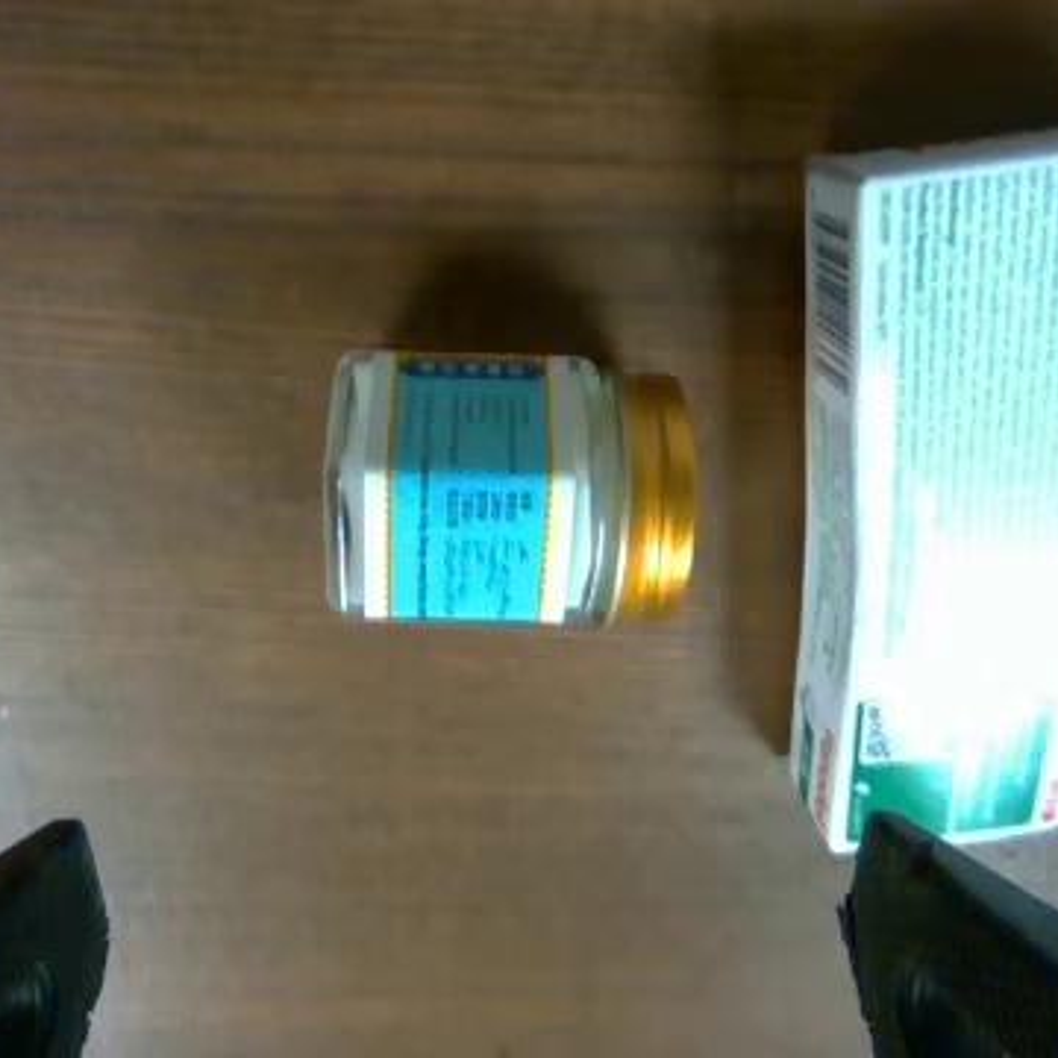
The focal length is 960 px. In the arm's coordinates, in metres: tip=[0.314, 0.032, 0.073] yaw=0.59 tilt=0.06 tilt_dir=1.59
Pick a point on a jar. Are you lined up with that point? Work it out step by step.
Jar: pixel (512, 468)
Going straight down, the gripper lands at: (469, 640)
Gap right in the picture ≈ 0.006 m
Gap up in the picture ≈ 0.025 m
Picture right, in the arm's axes = (cos(yaw), sin(yaw)) = (cos(0.59), sin(0.59)) = (0.831, 0.556)
Picture up, in the arm's axes = (-sin(yaw), cos(yaw)) = (-0.556, 0.831)
Move = gap right · picture right + gap up · picture up = 0.006 · (0.831, 0.556) + 0.025 · (-0.556, 0.831) = (-0.009, 0.024) m
Goal = tip + move = (0.314, 0.032) + (-0.009, 0.024) = (0.305, 0.056) m
Length of the move = √((-0.009)² + 0.024²) = 0.026 m
Lined up (within 0.02 m)? 0.026 ≥ 0.02, so no
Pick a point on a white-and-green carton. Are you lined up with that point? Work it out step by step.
White-and-green carton: pixel (1006, 251)
Going straight down, the gripper lands at: (469, 640)
Gap right in the picture ≈ 0.074 m
Gap up in the picture ≈ 0.053 m
Picture right, in the arm's axes = (cos(yaw), sin(yaw)) = (cos(0.59), sin(0.59)) = (0.831, 0.556)
Picture up, in the arm's axes = (-sin(yaw), cos(yaw)) = (-0.556, 0.831)
Move = gap right · picture right + gap up · picture up = 0.074 · (0.831, 0.556) + 0.053 · (-0.556, 0.831) = (0.032, 0.085) m
Goal = tip + move = (0.314, 0.032) + (0.032, 0.085) = (0.346, 0.117) m
Length of the move = √(0.032² + 0.085²) = 0.091 m
Lined up (within 0.02 m)? 0.091 ≥ 0.02, so no
